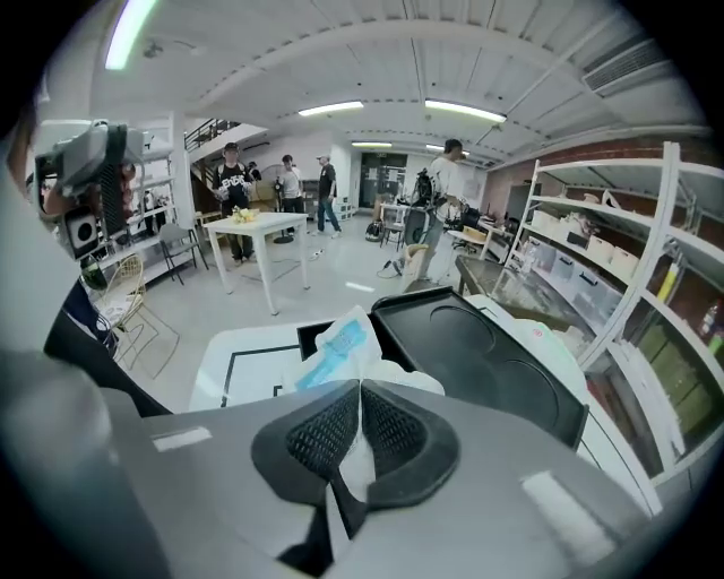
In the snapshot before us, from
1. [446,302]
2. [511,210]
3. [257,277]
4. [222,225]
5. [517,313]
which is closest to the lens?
[446,302]

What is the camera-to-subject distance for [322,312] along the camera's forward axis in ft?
5.07

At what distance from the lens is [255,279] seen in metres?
1.88

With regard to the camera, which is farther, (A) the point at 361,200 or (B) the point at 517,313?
(A) the point at 361,200

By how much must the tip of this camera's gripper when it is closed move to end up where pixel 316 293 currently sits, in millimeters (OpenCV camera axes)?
(-491, -29, 1679)

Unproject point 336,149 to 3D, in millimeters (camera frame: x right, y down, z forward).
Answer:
(-753, -4074, 4055)

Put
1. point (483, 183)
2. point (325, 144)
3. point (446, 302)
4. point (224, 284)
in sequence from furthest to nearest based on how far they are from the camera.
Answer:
point (483, 183) > point (325, 144) > point (224, 284) > point (446, 302)

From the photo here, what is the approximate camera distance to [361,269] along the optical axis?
7.757 ft

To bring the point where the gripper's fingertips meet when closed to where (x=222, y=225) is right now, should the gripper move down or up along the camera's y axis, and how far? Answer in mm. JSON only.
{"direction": "up", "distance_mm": 601}

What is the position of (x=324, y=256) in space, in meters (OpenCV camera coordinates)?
(-0.618, -0.562, 2.659)

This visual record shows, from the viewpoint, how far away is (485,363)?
5.73 inches

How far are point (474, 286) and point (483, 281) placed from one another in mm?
98

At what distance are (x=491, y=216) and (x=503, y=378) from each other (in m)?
5.92

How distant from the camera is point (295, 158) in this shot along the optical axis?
13.393 feet

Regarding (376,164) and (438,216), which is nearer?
(438,216)

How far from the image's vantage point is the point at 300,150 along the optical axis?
12.984ft

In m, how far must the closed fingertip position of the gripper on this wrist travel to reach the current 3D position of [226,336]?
0.26

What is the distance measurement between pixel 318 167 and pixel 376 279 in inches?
165.28

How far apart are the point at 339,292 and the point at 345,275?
40.8 cm

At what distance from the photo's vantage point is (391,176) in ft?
16.36

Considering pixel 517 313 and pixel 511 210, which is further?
pixel 511 210

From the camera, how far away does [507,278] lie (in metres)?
0.91

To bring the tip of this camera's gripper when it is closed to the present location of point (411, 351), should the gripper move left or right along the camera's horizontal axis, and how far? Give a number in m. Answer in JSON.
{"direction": "right", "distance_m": 0.055}

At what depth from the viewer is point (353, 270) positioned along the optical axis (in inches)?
91.43

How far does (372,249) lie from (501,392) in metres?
3.14

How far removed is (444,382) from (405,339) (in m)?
0.06

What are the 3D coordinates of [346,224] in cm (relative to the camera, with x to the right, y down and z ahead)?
(-47.3, -197.4, 482.7)
